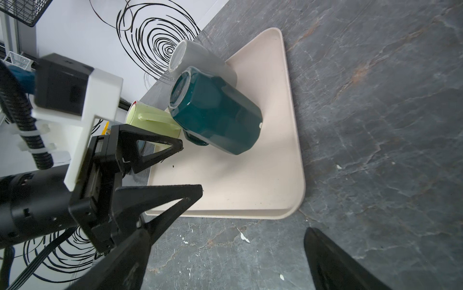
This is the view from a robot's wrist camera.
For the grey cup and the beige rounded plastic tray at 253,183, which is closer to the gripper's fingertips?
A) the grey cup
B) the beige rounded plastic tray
B)
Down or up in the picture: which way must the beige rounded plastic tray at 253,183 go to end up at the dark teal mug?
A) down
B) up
B)
